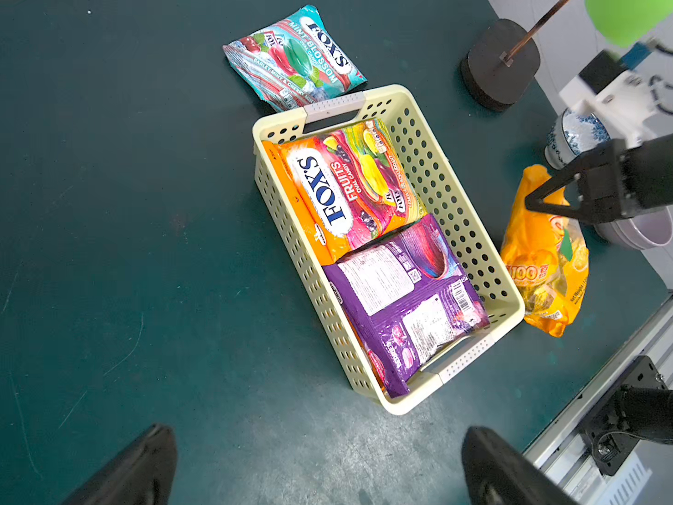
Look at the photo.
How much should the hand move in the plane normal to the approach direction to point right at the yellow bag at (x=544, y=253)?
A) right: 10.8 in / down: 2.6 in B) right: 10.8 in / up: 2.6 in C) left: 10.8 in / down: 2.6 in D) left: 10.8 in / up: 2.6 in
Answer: A
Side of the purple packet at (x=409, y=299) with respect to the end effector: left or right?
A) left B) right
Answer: B
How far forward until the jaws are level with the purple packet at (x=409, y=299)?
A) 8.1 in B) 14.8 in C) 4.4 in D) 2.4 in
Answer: A
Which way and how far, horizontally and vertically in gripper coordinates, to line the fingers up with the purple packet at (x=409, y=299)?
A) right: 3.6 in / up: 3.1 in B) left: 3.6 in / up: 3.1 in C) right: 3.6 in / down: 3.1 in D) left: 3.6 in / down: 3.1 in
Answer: C
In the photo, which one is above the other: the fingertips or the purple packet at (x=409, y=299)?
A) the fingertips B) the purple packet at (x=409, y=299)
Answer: B
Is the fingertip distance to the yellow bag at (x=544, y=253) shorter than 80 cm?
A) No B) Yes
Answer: B
